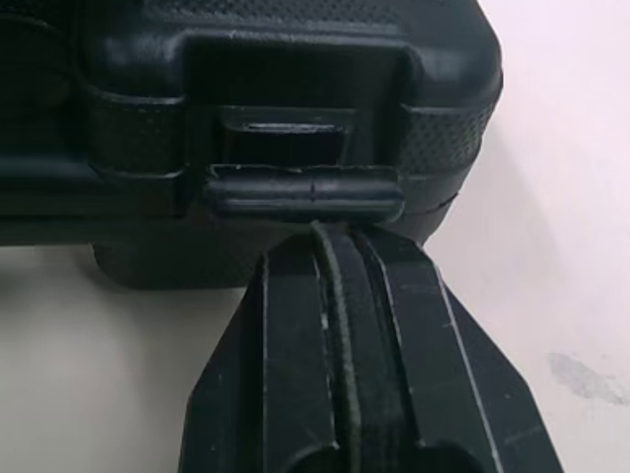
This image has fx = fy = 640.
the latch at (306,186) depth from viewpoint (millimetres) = 89
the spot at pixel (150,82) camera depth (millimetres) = 80
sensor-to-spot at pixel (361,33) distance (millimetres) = 87
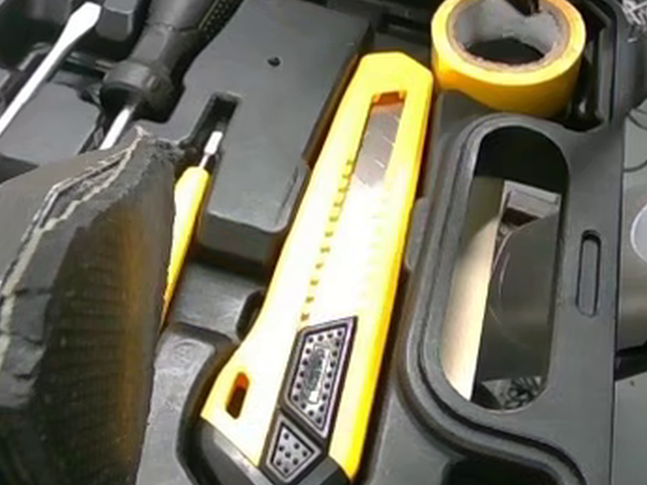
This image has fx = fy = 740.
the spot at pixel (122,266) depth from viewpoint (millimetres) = 78
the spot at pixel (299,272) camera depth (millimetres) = 180
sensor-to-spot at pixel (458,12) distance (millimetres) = 224
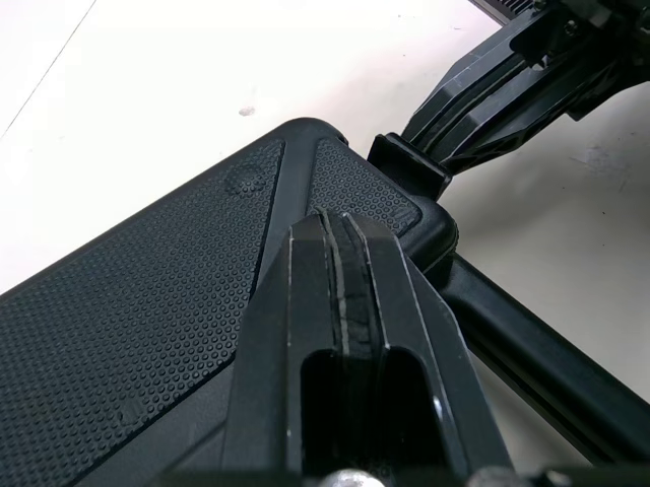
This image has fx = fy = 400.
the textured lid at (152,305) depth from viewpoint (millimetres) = 95
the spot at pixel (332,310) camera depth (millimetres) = 59
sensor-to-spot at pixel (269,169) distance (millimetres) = 119
